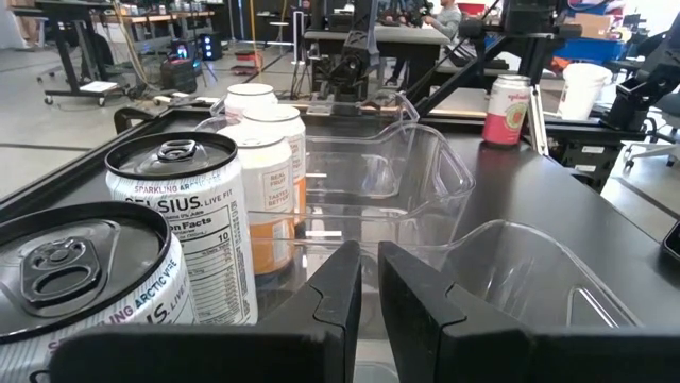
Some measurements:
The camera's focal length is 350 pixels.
> Sideways adjustment for the white can at (266,154)?
A. 6.7cm to the right
B. 6.7cm to the left
B
> What's the approach-axis offset to the white can at (266,154) from the fingertips?
A. 7.5cm
B. 10.6cm
C. 14.9cm
D. 5.3cm
C
